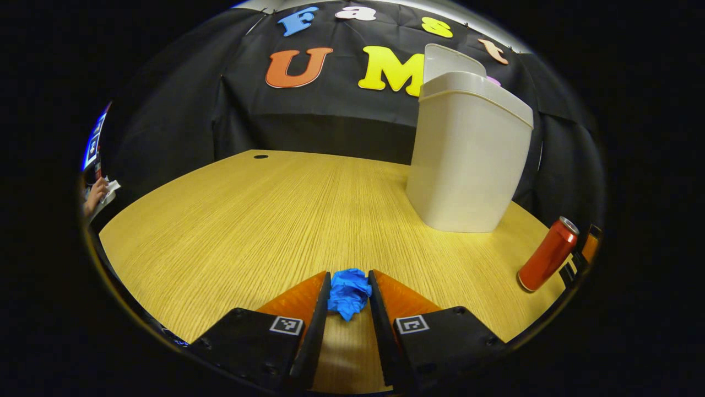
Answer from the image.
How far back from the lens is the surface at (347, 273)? I'd estimate 13.8 cm.
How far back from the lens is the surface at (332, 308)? I'd estimate 10.3 cm.
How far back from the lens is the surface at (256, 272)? I'd estimate 14.4 cm.
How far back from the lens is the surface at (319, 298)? I'd estimate 9.7 cm.
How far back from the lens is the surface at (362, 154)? I'd estimate 65.5 cm.
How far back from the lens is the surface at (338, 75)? I'd estimate 51.9 cm.
